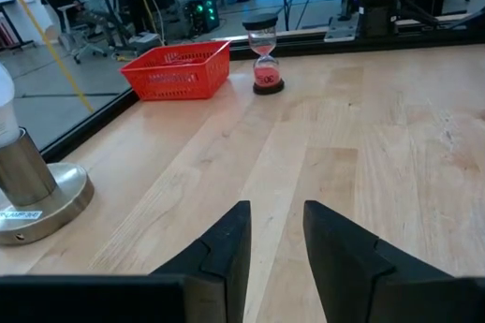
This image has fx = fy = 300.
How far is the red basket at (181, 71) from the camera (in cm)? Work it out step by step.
True span ≈ 16.5 cm
Edge pixels: (122, 73), (228, 69)
Span in pixels = √((228 − 122)² + (73 − 69)²) = 106 px
Depth = focal length × true span / span in pixels = 300 × 16.5 / 106 = 46.7 cm
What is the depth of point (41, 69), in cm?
435.7
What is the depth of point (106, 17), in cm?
377.0
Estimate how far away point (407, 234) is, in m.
0.203
